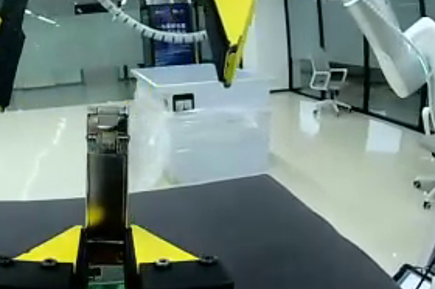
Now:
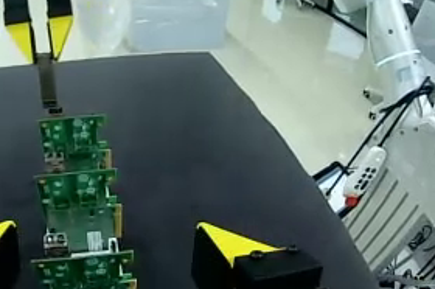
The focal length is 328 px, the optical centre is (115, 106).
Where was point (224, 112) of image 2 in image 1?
[298, 240]
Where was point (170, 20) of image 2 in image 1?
[212, 147]
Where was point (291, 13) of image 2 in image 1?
[329, 121]
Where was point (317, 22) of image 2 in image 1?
[355, 125]
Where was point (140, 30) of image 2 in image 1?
[181, 160]
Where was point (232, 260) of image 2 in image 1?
on the gripper
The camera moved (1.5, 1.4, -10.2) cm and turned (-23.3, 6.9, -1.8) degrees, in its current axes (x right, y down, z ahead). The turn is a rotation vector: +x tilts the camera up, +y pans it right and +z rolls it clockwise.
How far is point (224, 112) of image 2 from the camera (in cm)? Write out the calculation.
Match in image 1: (298, 240)
Lens distortion: too large to triangulate
Estimated depth: about 58.3 cm
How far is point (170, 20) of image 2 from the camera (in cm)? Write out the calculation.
Match in image 1: (212, 147)
Lens distortion: small
Corrected for the turn = (212, 147) rotated by (23.3, -6.9, 1.8) degrees = (173, 14)
Disparity in y = 14 - 20 = -6 px, too small to triangulate
Estimated depth: about 241.0 cm
